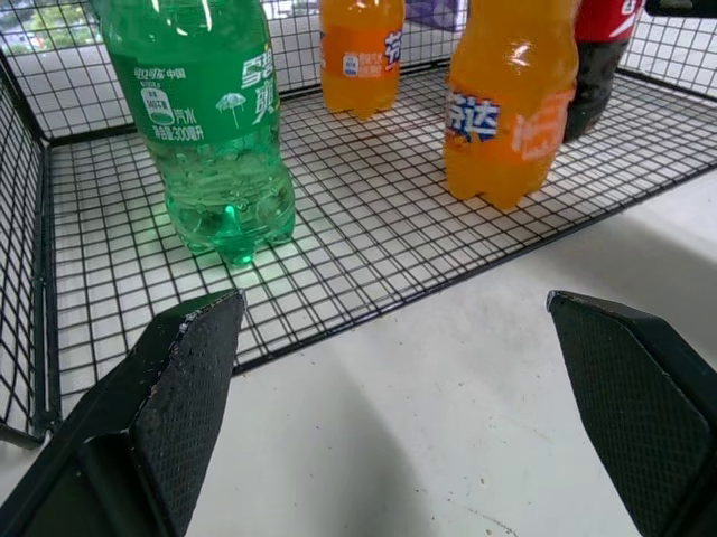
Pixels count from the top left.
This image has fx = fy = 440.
* **the surface at 599,135-the surface at 549,487 closer to camera:** surface at 549,487
* **estimated depth of the surface at 363,330 (millimeters):** 191
* **est. distance the surface at 599,135 to the surface at 541,437 (millimeters):** 265
* **the surface at 559,312 camera distance (millimeters):** 102
* **distance between the surface at 621,103 and the surface at 559,312 (millimeters):** 357
* **the surface at 621,103 camera depth (millimeters):** 372
* **the surface at 468,486 distance from viewpoint (millimeters):** 141
